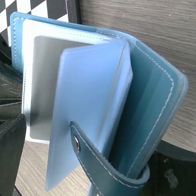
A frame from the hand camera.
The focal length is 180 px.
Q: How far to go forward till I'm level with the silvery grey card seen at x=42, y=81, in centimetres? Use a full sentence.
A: Along the gripper's pointing direction, the silvery grey card seen at x=42, y=81 lies ahead of the fingertips by 0.8 cm.
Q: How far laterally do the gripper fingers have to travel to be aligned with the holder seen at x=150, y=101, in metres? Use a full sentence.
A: Centering the tool tip on the holder seen at x=150, y=101 calls for a sideways translation of 0.036 m to the right.
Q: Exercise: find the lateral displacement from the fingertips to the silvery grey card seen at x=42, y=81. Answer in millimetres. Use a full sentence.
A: The TCP must translate sideways to align with the silvery grey card seen at x=42, y=81, by 17 mm to the left.
